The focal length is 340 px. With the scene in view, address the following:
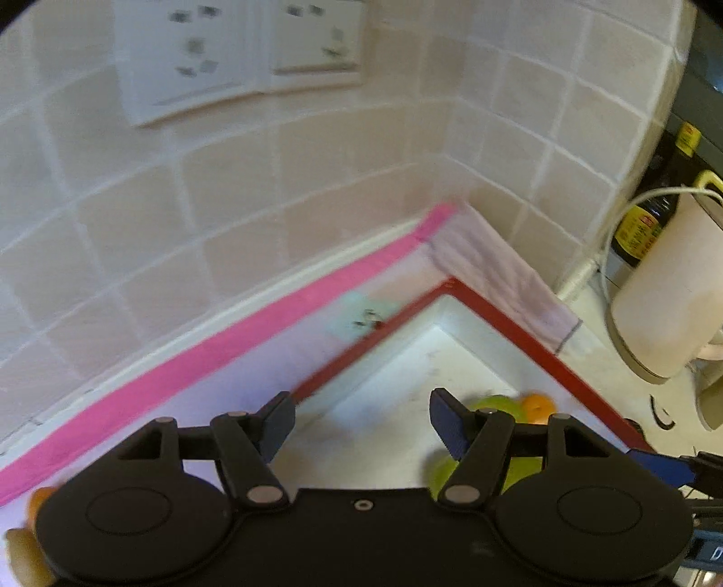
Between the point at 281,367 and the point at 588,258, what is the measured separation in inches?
15.44

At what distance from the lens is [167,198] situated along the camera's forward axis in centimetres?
19.0

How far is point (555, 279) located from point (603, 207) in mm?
104

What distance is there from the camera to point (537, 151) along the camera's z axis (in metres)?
0.277

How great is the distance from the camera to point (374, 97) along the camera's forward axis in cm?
24.5

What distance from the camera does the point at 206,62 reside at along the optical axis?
0.139 meters

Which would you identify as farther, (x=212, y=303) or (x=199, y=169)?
(x=212, y=303)

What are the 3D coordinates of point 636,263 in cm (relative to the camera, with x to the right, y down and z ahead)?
(45.0, -8.6, 42.3)

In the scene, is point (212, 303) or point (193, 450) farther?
point (212, 303)

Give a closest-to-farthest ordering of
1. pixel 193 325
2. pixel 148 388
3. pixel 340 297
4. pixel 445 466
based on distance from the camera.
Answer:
pixel 445 466, pixel 148 388, pixel 193 325, pixel 340 297

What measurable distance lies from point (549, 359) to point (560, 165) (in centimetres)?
18.5

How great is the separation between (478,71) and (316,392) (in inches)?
13.56

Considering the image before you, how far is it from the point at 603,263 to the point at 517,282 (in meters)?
0.211

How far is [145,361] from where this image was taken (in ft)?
0.820

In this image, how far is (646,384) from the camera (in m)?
0.340

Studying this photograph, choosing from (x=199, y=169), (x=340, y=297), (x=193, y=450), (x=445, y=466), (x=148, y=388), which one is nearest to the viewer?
(x=193, y=450)

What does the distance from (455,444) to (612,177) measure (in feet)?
0.927

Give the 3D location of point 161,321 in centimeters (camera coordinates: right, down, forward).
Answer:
(-17.3, 0.5, 25.0)

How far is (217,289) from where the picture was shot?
0.899 ft

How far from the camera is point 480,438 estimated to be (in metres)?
0.084

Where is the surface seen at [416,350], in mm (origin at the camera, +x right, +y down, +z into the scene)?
(49, 33, 315)

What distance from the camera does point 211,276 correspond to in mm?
261

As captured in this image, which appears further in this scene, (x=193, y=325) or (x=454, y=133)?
(x=454, y=133)
